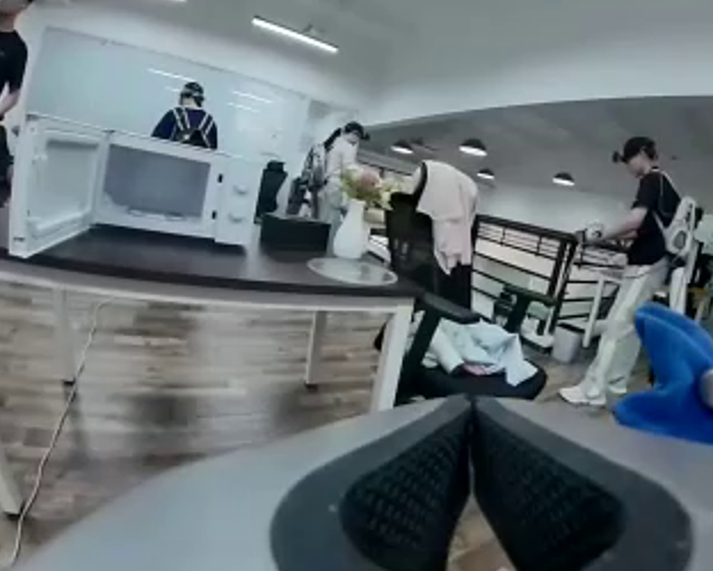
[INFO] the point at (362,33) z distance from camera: 511 cm
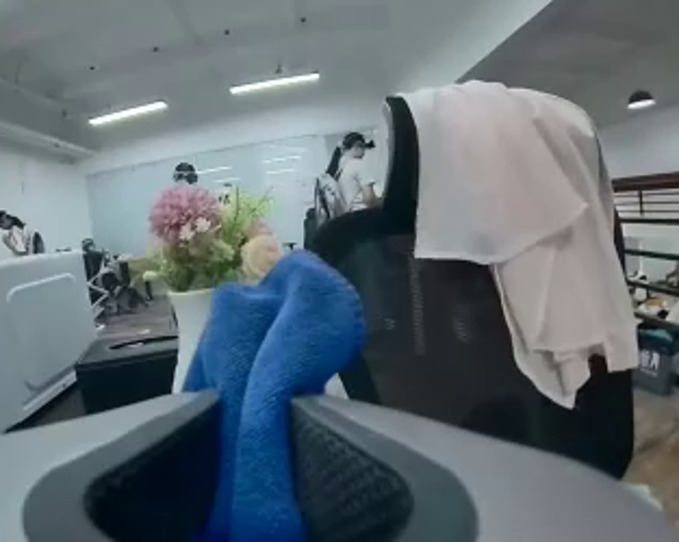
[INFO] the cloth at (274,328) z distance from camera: 11 cm
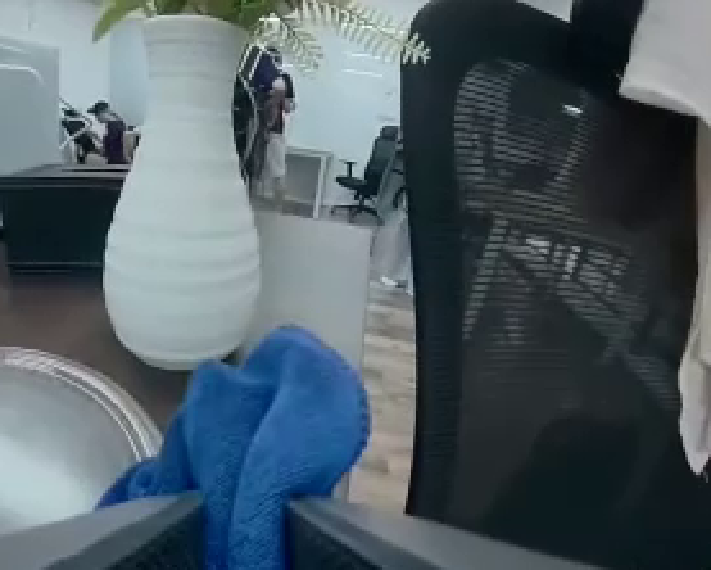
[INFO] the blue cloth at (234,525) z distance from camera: 9 cm
